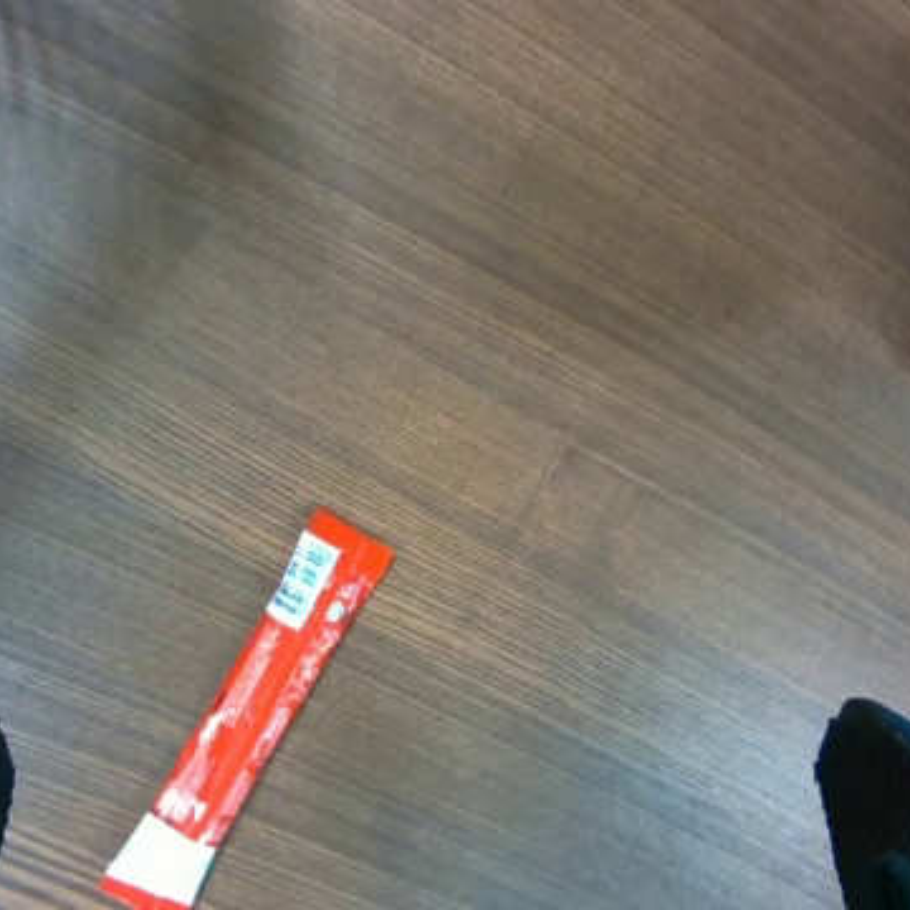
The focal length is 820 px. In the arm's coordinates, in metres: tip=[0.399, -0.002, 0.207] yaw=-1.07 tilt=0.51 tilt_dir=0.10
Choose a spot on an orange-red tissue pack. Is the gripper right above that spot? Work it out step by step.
Orange-red tissue pack: pixel (342, 559)
Going straight down, the gripper lands at: (290, 552)
Gap right in the picture ≈ 0.020 m
Gap up in the picture ≈ -0.003 m
Picture right, in the arm's axes = (cos(yaw), sin(yaw)) = (cos(-1.07), sin(-1.07)) = (0.480, -0.877)
Picture up, in the arm's axes = (-sin(yaw), cos(yaw)) = (0.877, 0.480)
Move = gap right · picture right + gap up · picture up = 0.020 · (0.480, -0.877) + (-0.003) · (0.877, 0.480) = (0.007, -0.019) m
New position = tip + move = (0.399, -0.002) + (0.007, -0.019) = (0.406, -0.021) m
Length of the move = √(0.007² + (-0.019)²) = 0.02025 m
Lined up (within 0.02 m)? 0.02025 ≥ 0.02, so no
